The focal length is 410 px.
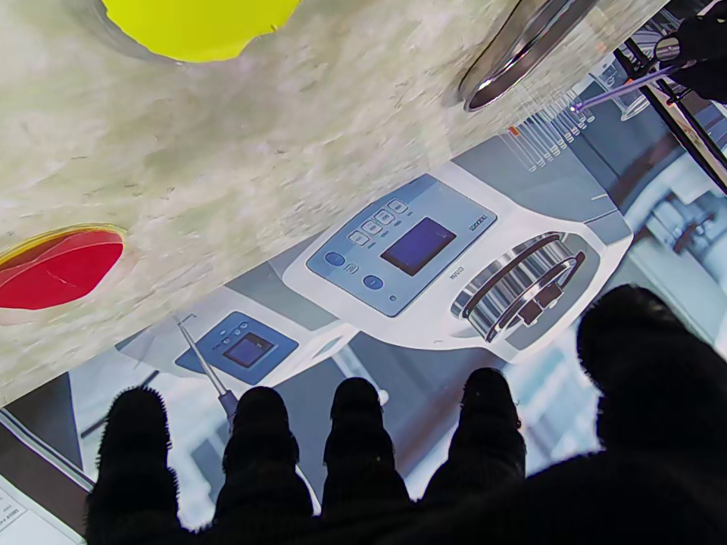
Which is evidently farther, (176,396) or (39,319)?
(176,396)

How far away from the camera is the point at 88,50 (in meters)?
0.141

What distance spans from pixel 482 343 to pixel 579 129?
0.685 metres

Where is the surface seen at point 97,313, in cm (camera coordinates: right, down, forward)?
(-23.4, 3.6, 35.5)

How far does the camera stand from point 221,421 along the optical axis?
0.533m

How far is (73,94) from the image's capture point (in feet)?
0.501

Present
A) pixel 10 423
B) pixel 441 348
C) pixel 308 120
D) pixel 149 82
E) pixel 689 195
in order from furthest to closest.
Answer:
pixel 689 195 > pixel 441 348 > pixel 10 423 > pixel 308 120 > pixel 149 82

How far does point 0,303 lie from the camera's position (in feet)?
0.754

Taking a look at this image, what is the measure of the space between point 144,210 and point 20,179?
0.281 ft

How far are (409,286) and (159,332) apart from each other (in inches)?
14.77

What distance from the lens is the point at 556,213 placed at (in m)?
0.877

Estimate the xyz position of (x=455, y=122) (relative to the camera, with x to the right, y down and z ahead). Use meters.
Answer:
(0.121, -0.198, 0.549)

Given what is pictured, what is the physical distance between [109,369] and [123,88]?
46.5cm

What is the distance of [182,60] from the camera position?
6.45 inches

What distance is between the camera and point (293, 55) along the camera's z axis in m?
0.216

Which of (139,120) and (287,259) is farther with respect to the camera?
(287,259)

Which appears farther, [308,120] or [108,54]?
[308,120]

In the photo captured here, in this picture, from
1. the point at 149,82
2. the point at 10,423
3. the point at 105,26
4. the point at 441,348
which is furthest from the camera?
the point at 441,348

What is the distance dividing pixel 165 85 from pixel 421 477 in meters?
0.553

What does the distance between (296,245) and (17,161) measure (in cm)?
48.1

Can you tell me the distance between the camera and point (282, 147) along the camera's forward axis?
0.984 feet

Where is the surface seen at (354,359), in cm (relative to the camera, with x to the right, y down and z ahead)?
(-1.3, 12.7, 59.8)

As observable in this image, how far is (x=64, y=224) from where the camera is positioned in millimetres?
217
